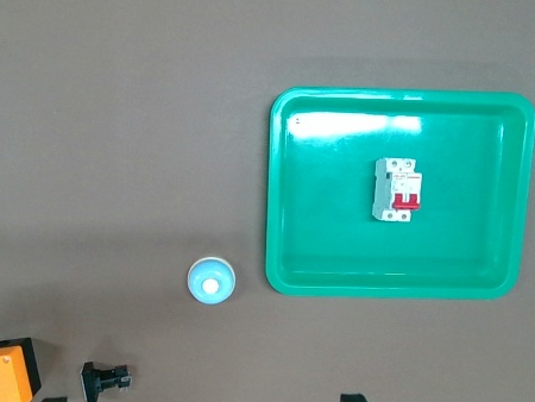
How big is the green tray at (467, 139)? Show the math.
Physical span ~ 33.4 cm
Edge pixels: (268, 191), (526, 196)
Span in pixels = sqrt((526 - 268)**2 + (196 - 191)**2) = 258 px
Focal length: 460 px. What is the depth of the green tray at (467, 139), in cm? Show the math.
Distance = focal length * physical span / span in pixels = 460 * 33.4 / 258 = 59.6 cm
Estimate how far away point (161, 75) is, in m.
0.588
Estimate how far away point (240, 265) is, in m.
0.627
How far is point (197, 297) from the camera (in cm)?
60.2
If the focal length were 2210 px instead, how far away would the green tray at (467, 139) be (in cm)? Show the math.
Distance = focal length * physical span / span in pixels = 2210 * 33.4 / 258 = 286.1 cm
